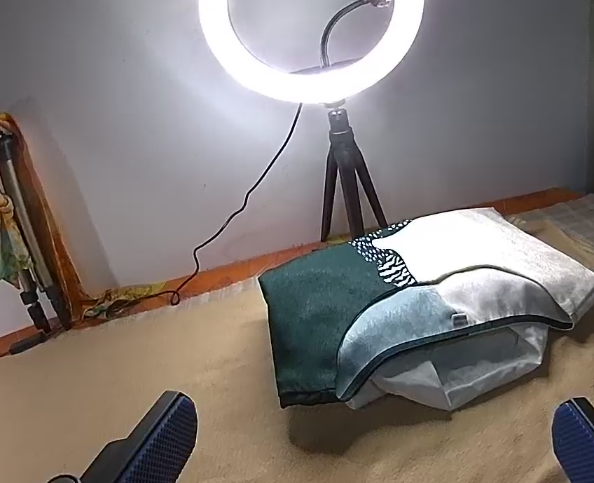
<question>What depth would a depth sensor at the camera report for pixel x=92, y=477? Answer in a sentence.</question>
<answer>The camera is 0.072 m from pixel x=92, y=477.</answer>
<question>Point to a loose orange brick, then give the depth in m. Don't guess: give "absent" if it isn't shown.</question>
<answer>absent</answer>
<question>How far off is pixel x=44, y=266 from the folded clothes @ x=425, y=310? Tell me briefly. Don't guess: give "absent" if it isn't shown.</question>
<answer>Around 0.538 m.</answer>
